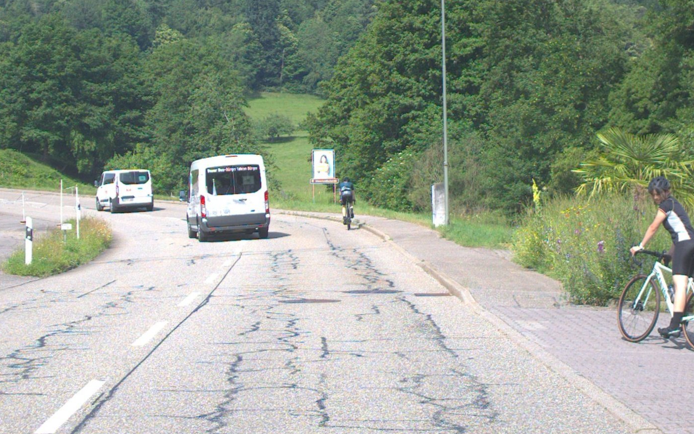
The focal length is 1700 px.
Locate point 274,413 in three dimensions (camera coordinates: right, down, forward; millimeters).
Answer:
(-481, 1301, 11288)

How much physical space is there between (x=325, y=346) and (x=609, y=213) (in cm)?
915

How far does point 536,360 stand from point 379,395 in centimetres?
276

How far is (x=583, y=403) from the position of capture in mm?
11970

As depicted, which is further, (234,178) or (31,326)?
(234,178)

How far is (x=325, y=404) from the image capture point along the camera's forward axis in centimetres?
1180

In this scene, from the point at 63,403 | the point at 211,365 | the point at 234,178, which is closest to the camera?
the point at 63,403

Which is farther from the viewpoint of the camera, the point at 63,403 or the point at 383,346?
the point at 383,346

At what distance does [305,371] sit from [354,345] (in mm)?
2231

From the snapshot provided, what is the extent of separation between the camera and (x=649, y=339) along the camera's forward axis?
55.5 feet

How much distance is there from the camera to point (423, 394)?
12485 millimetres

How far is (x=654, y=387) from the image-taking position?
12.8 meters

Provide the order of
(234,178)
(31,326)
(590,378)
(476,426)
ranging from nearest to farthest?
1. (476,426)
2. (590,378)
3. (31,326)
4. (234,178)

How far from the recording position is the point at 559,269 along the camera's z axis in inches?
1054

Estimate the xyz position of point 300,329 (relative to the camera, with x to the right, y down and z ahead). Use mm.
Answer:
(-476, 1148, 17398)

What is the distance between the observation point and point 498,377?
13514 millimetres

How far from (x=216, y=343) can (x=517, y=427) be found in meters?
5.58

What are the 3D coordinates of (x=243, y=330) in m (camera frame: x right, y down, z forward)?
(-1.06, 1.15, 17.34)

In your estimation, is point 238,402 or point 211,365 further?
point 211,365

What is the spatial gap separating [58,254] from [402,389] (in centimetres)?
2314

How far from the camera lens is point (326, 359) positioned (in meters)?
14.7

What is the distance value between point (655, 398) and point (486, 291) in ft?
33.8

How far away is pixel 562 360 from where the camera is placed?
14.5 metres
